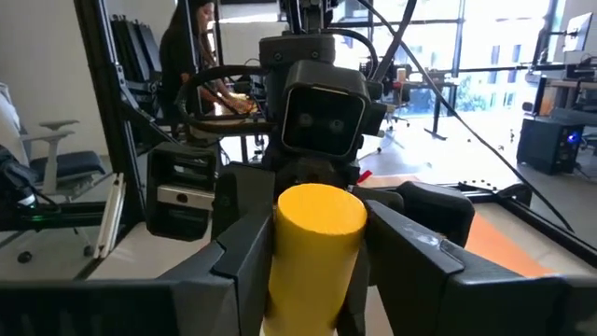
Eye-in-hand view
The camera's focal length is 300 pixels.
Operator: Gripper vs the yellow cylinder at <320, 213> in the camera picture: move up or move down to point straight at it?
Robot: Needs to go up.
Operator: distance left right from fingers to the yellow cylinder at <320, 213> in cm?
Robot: Estimate: 0.4 centimetres left.
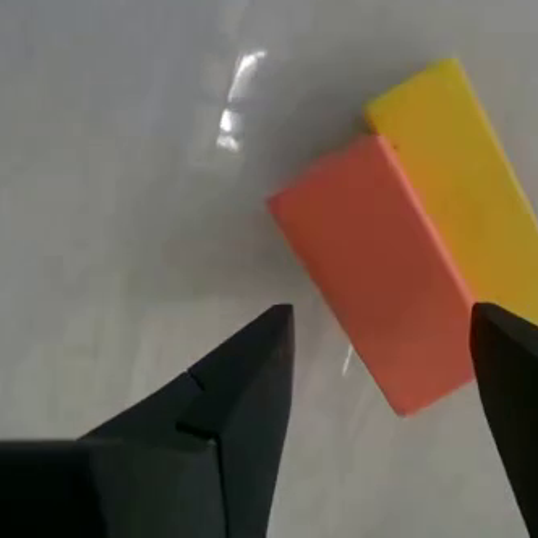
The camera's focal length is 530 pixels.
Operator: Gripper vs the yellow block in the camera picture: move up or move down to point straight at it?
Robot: Needs to go up.
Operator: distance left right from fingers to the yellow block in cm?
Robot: Estimate: 0.9 centimetres right.
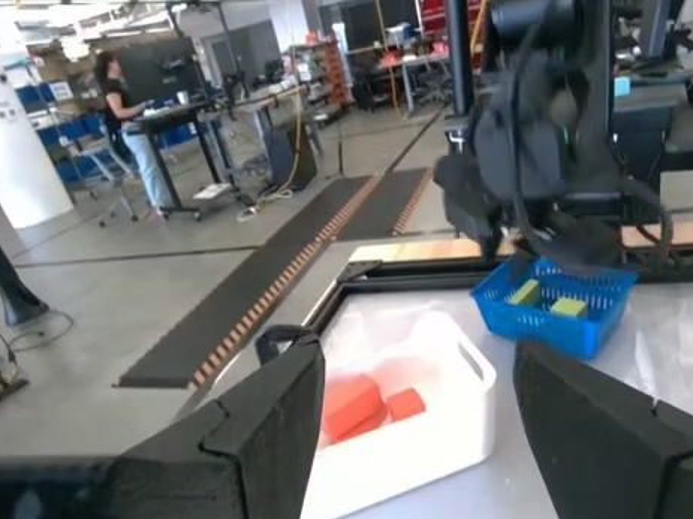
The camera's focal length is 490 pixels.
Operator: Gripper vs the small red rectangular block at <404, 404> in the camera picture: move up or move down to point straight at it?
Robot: Needs to go down.
